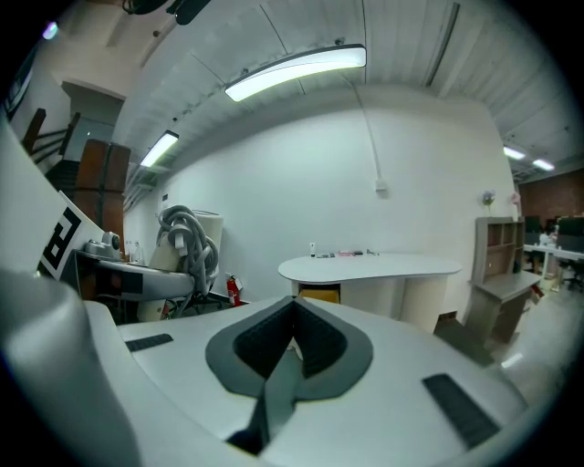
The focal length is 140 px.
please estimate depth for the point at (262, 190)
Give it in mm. approximately 1403 millimetres
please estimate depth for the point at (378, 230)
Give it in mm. approximately 1040 millimetres
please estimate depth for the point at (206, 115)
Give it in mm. approximately 1334 millimetres
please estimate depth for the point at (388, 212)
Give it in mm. approximately 1007 millimetres
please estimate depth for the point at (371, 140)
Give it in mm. approximately 1009 millimetres
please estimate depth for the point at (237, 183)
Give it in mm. approximately 1517 millimetres
